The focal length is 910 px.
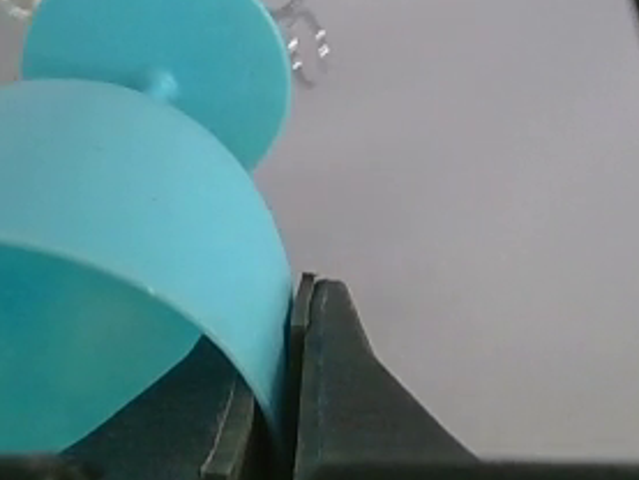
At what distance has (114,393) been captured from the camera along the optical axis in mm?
161

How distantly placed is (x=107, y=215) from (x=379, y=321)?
0.757 meters

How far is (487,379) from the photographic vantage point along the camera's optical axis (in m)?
0.835

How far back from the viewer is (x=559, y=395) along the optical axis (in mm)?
815

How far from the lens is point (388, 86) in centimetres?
75.7

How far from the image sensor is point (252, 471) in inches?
2.90

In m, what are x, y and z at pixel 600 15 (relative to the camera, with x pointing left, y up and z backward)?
(-0.213, 0.171, -0.672)

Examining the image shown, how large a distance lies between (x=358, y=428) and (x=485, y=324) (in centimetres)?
74.5

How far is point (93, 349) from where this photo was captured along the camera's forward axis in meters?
0.162

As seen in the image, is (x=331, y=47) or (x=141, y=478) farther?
(x=331, y=47)

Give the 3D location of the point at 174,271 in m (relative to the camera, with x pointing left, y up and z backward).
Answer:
(0.016, -0.003, -0.101)

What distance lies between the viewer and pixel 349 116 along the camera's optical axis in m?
0.780

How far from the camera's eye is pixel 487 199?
0.765 metres

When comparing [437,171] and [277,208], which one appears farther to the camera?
[277,208]

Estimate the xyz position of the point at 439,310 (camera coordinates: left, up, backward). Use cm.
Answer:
(-10.9, -6.3, -82.4)

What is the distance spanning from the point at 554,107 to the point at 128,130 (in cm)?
63.3

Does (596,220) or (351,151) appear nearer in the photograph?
(596,220)

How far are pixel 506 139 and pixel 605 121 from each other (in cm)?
8.1

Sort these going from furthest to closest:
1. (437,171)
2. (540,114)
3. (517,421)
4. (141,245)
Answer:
(517,421)
(437,171)
(540,114)
(141,245)

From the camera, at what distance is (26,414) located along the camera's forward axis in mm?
156

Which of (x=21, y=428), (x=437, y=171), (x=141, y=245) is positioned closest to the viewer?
(x=141, y=245)

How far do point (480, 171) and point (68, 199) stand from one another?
679 mm

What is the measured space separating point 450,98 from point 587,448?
13.56 inches
